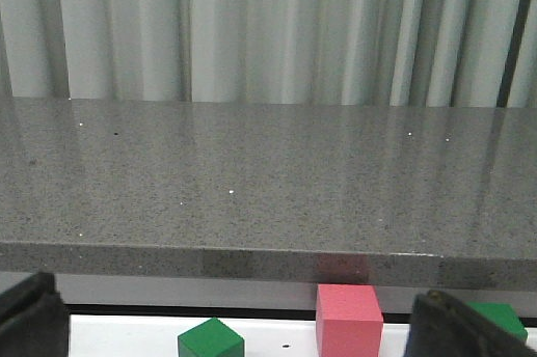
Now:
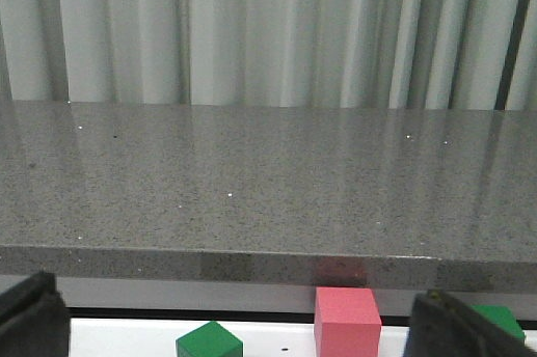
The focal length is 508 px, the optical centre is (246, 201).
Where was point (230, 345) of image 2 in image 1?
[231, 341]
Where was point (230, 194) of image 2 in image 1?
[231, 191]
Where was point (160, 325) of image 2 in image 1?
[161, 322]
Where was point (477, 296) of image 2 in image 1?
[479, 293]
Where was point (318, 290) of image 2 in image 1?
[319, 287]
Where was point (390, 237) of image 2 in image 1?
[391, 234]
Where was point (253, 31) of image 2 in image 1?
[255, 29]
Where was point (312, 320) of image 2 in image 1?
[313, 317]
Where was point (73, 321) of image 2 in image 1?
[73, 318]
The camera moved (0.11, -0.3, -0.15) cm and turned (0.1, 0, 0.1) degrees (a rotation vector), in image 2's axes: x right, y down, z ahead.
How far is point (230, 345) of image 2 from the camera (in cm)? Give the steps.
In image 1: (231, 341)
Lens distortion: small
Corrected for the turn = (231, 341) rotated by (-0.1, 0, -0.1) degrees = (231, 342)
Disparity in y = 342 − 345 = -3 px, too small to triangulate
Depth by eye ≈ 49.1 cm
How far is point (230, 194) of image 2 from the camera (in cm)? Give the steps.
In image 1: (231, 191)
Lens distortion: small
Corrected for the turn = (231, 191) rotated by (-0.1, 0, -0.1) degrees = (231, 192)
Disparity in y = 192 − 194 = -2 px, too small to triangulate
Depth by eye ≈ 70.0 cm
